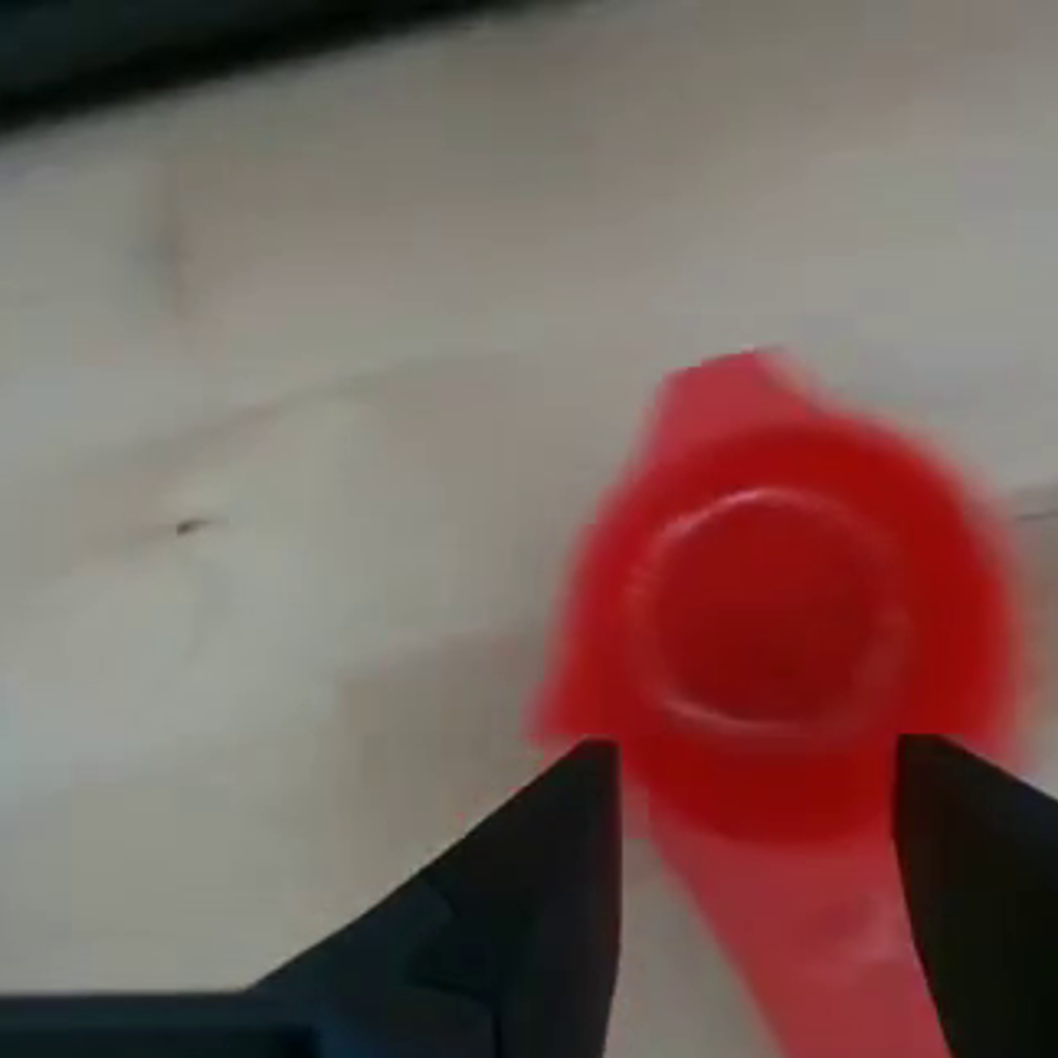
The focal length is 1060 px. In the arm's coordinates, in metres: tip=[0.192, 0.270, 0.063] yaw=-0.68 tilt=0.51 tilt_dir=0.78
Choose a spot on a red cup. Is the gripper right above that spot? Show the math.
Red cup: at (771, 623)
Spot straight below the gripper: (715, 781)
Error right in the image ≈ 0.009 m
Error up in the image ≈ 0.023 m
Image right, in the arm's axes = (cos(yaw), sin(yaw)) = (cos(-0.68), sin(-0.68)) = (0.778, -0.629)
Image up, in the arm's axes = (-sin(yaw), cos(yaw)) = (0.629, 0.778)
Move = error right × image right + error up × image up = 0.009 × (0.778, -0.629) + 0.023 × (0.629, 0.778) = (0.021, 0.012) m
Target = tip + move = (0.192, 0.270) + (0.021, 0.012) = (0.213, 0.282) m
Length of the move = √(0.021² + 0.012²) = 0.024 m
Lined up (within 0.02 m)? 0.024 ≥ 0.02, so no
